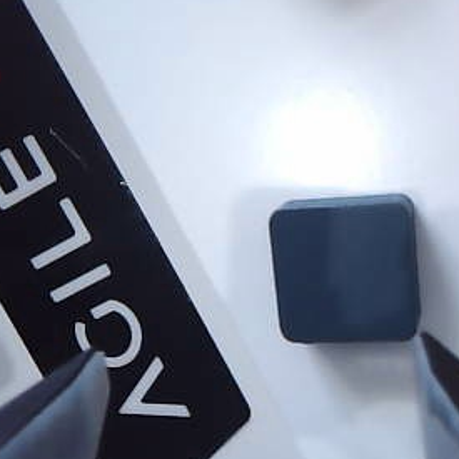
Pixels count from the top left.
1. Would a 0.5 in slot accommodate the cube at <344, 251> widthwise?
No
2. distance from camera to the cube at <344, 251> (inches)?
6.7
